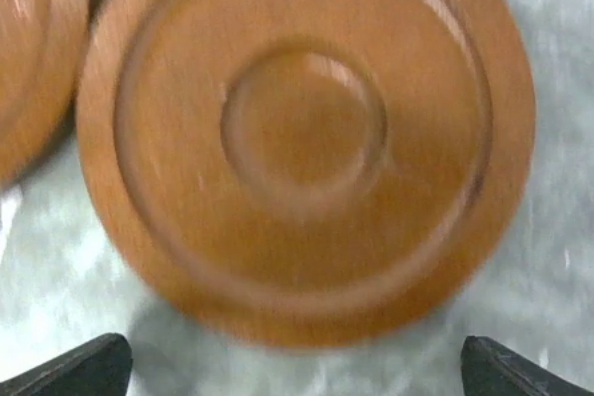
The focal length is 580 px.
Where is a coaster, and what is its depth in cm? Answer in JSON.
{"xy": [305, 118], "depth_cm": 14.2}
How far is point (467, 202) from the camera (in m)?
0.140
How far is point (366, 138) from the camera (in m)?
0.142
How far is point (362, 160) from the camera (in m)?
0.142
